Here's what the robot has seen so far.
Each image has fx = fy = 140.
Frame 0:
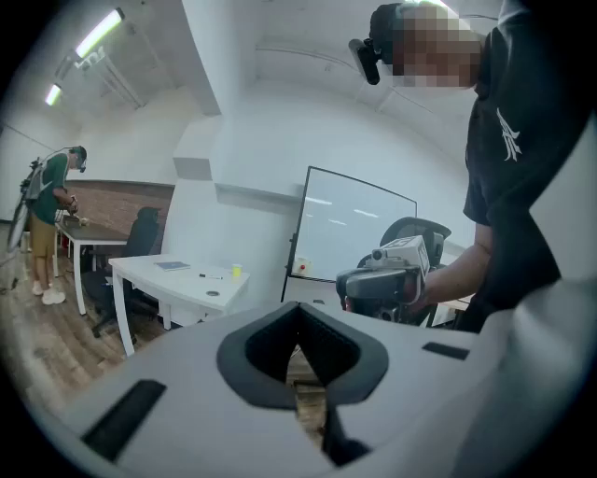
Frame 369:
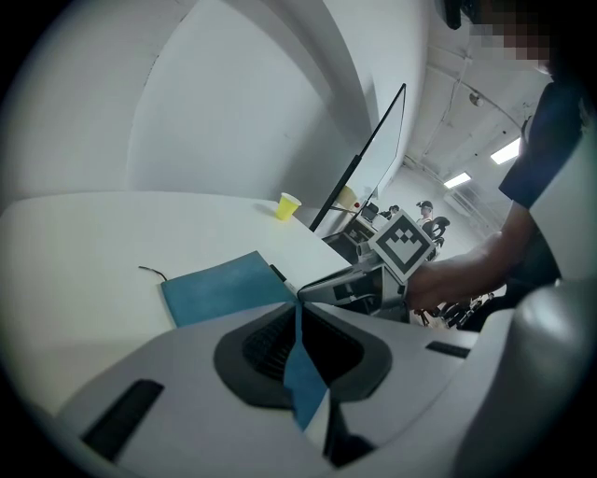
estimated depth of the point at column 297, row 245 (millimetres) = 387
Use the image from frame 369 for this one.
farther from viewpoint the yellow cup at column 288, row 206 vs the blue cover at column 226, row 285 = yellow cup
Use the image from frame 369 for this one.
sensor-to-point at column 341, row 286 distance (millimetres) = 166
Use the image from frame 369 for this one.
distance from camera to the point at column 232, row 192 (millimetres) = 611
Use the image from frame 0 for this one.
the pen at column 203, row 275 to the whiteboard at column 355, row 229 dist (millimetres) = 1144
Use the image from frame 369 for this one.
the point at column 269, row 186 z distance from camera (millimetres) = 760
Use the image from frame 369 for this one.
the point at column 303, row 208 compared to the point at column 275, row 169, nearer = point at column 275, row 169
